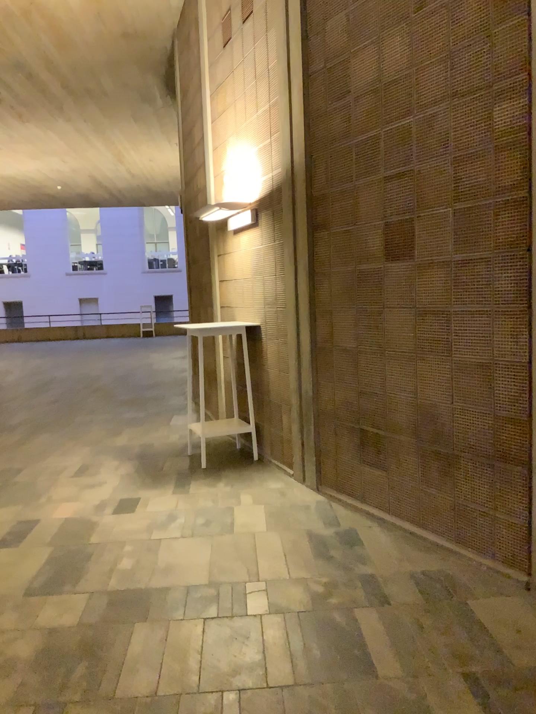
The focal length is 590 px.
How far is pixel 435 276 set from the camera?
3.12 meters

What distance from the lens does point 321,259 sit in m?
4.01

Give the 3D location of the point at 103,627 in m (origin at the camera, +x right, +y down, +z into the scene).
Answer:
(-0.71, 1.21, 2.57)

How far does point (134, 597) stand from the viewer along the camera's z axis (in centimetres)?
282

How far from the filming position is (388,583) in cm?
289

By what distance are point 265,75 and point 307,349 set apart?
2.18m

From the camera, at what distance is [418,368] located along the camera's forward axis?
3.28 metres

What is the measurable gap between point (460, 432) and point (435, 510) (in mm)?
499

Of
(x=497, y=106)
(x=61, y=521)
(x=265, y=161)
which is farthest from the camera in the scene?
(x=265, y=161)

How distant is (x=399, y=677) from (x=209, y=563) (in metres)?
1.24

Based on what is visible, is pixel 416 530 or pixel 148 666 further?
pixel 416 530

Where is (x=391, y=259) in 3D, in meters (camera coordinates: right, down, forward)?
(0.71, -0.52, 3.41)

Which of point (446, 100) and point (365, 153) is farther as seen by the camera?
point (365, 153)

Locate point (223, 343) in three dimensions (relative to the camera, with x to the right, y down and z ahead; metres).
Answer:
(-0.36, -0.05, 4.89)

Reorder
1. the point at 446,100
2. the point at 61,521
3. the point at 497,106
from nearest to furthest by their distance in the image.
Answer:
the point at 497,106, the point at 446,100, the point at 61,521

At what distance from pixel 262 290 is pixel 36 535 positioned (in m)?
2.43

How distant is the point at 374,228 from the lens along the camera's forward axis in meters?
3.51

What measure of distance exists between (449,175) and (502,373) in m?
1.02

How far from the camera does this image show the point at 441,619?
2557mm

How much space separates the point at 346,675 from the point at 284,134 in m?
3.41

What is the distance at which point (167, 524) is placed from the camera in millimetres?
3689

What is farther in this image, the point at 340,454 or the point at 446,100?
the point at 340,454

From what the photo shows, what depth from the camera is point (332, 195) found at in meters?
3.83
